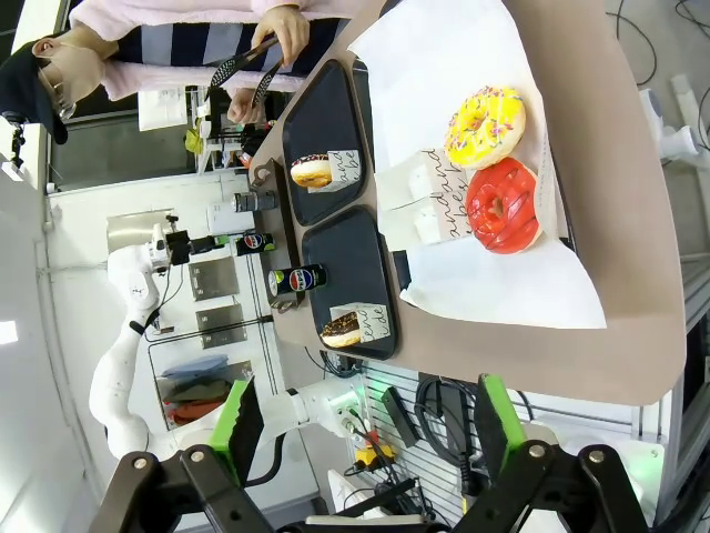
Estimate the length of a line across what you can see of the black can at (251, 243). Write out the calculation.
Actual size ≈ 10.5 cm
Endpoints: (236, 246), (272, 240)
Size in the image = √((272 - 236)² + (246 - 240)²) = 36 px
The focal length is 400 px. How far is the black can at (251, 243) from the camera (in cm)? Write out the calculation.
Depth = focal length · actual size / size in the image = 400 · 10.5 / 36 = 116.7 cm
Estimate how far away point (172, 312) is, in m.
3.177
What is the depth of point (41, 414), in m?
2.378
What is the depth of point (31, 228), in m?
2.629
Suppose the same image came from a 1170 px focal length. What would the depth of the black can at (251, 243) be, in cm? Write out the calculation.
Depth = focal length · actual size / size in the image = 1170 · 10.5 / 36 = 341.2 cm
